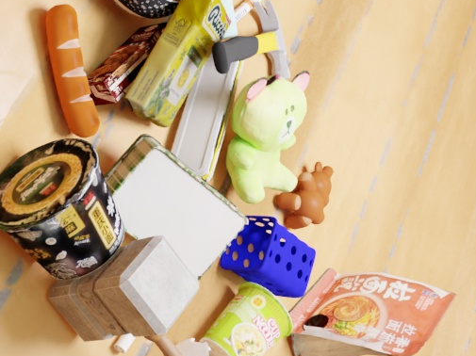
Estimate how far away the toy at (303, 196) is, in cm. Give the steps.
Edge pixels: (303, 167), (303, 228)
Physical span ≈ 9.7 cm
Span in the image = 228 - 167 = 61 px
Focal length ≈ 860 px
Depth = focal length × physical span / span in the image = 860 × 9.7 / 61 = 136.8 cm
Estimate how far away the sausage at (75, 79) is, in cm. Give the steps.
Edge pixels: (56, 5), (84, 138)
Physical span ≈ 16.5 cm
Span in the image = √((84 - 56)² + (138 - 5)²) = 136 px
Depth = focal length × physical span / span in the image = 860 × 16.5 / 136 = 104.3 cm
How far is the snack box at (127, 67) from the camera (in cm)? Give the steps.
Edge pixels: (91, 95), (165, 25)
Physical span ≈ 13.1 cm
Span in the image = √((165 - 91)² + (95 - 25)²) = 102 px
Depth = focal length × physical span / span in the image = 860 × 13.1 / 102 = 110.5 cm
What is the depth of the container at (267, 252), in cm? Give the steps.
Edge pixels: (225, 249), (306, 291)
Physical span ≈ 13.4 cm
Span in the image = √((306 - 225)² + (291 - 249)²) = 91 px
Depth = focal length × physical span / span in the image = 860 × 13.4 / 91 = 126.6 cm
